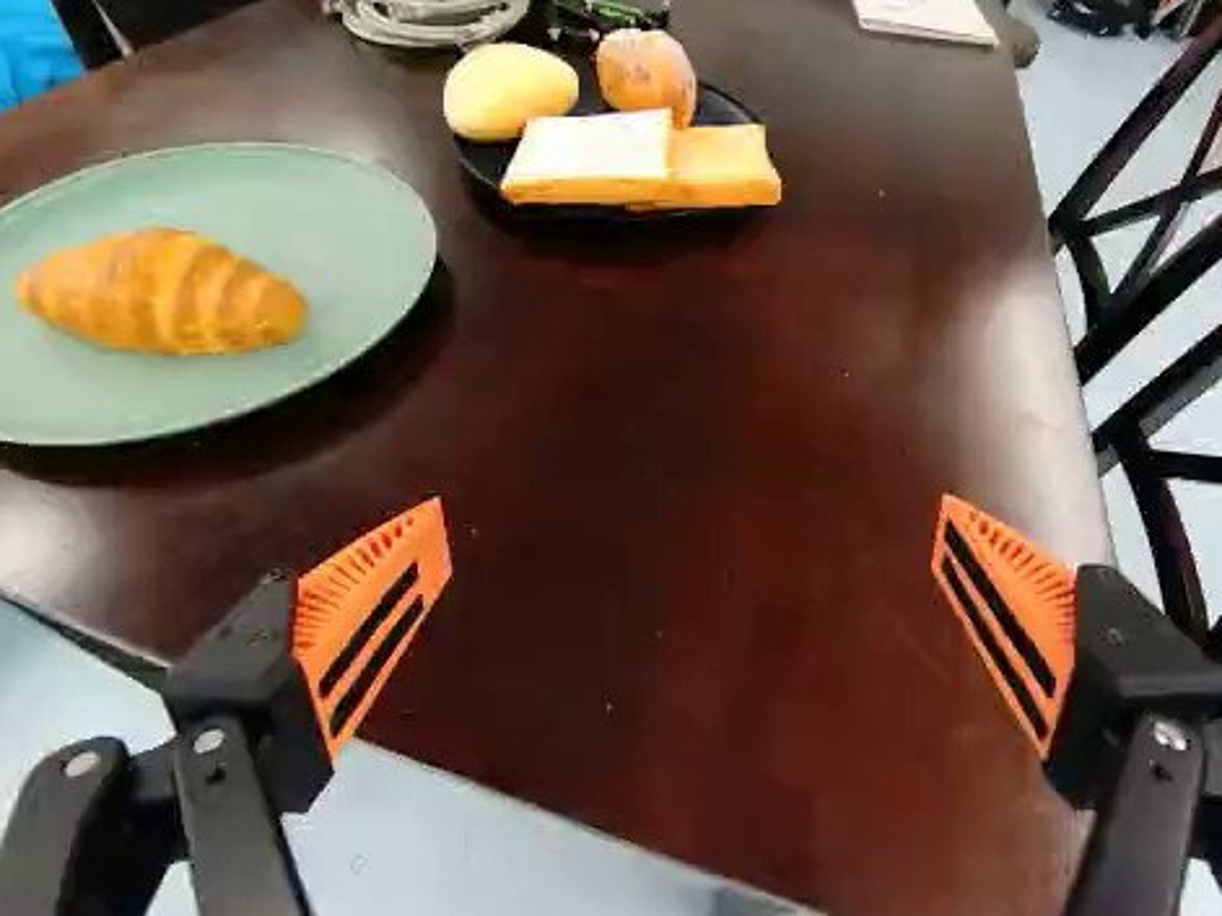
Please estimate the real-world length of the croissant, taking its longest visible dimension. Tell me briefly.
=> About 133 millimeters, I think.
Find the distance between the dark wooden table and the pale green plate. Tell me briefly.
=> 245 millimeters or so.
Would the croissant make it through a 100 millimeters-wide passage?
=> Yes
